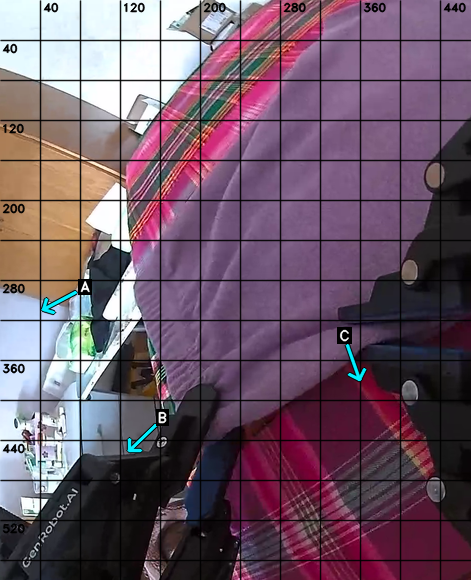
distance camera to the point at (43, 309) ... 142.6 cm.
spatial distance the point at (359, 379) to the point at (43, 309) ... 168.6 cm.
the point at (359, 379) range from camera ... 12.2 cm.
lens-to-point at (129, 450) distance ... 85.2 cm.
